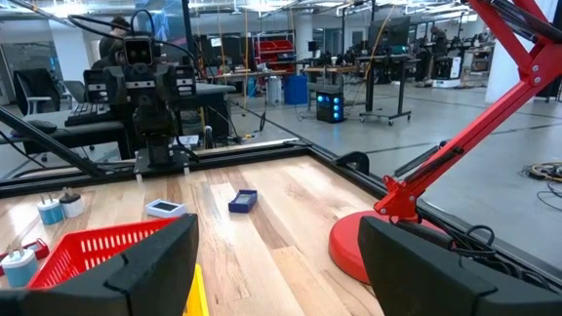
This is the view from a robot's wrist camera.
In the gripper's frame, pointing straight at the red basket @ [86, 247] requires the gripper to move down.
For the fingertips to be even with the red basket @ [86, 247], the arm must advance 239 millimeters.
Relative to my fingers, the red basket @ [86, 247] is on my left.
